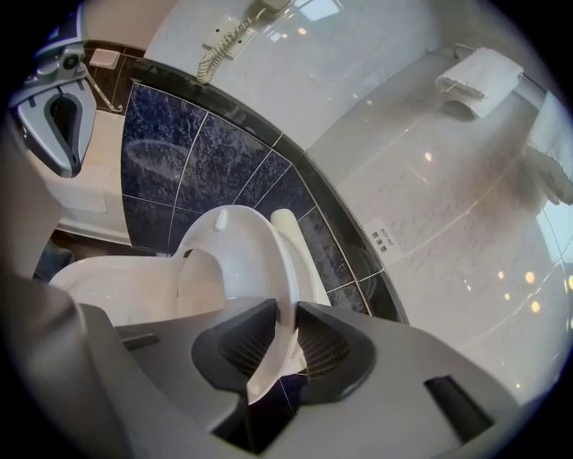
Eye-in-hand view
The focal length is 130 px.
Which one is less deep in the scene, point (347, 115) or point (175, 139)? Reply in plain English.
Point (175, 139), I think.

Point (186, 140) — depth in cm? A rough figure will do. Reply in plain English.
That's 30 centimetres.

I'd like to know the distance between point (186, 140) and point (360, 142). (in cm) A rough figure will do. Reply in plain English.
Estimated: 50 centimetres.

Taking point (360, 142) as the closer one, how much farther is point (325, 123) in cm? A rough figure will do. Reply in plain English.
Roughly 7 centimetres.

Camera distance of point (300, 153) in cm? A rough figure will do. Reply in plain English.
46 centimetres.

